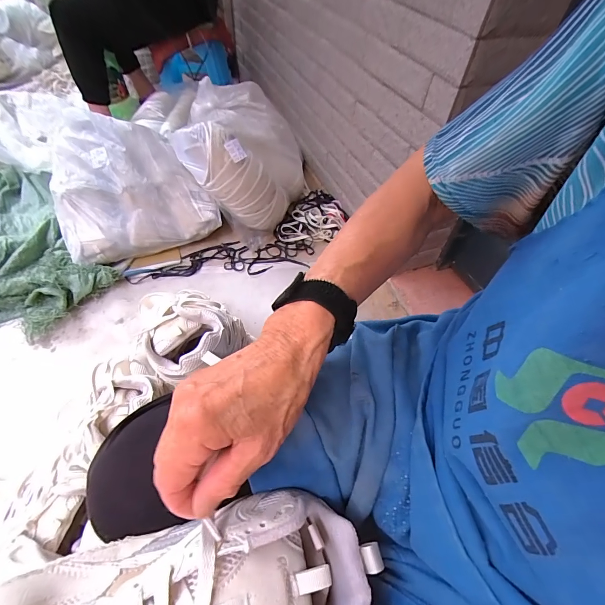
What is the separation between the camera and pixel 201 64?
5.276ft

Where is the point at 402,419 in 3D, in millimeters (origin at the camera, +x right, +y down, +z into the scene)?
(86, 101, 283)

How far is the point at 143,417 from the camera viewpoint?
0.278 metres

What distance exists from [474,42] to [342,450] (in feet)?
1.999

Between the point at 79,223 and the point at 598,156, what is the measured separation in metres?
1.016

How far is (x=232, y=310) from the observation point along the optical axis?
861mm

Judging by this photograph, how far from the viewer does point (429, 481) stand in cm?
24.4

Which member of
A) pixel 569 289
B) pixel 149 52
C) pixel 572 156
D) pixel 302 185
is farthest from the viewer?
pixel 149 52

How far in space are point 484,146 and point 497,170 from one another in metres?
0.020

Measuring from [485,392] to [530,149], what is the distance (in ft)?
0.530

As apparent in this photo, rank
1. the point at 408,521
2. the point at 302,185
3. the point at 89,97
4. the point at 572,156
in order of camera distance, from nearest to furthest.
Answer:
the point at 572,156 < the point at 408,521 < the point at 302,185 < the point at 89,97

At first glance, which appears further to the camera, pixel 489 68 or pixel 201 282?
pixel 201 282

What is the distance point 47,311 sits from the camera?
2.613 feet

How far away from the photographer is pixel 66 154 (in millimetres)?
890

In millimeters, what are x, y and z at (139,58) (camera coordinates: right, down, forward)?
(-785, -1174, 1581)

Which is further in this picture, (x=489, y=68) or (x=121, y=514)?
(x=489, y=68)

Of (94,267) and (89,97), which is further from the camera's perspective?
(89,97)

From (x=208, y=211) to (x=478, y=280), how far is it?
0.775m

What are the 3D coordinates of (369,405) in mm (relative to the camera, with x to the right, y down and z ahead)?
(58, 90, 286)

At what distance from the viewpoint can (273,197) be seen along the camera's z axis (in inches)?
37.94

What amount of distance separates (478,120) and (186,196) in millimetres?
868

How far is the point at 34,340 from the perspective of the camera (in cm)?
79.9

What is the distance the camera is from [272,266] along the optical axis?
37.71 inches
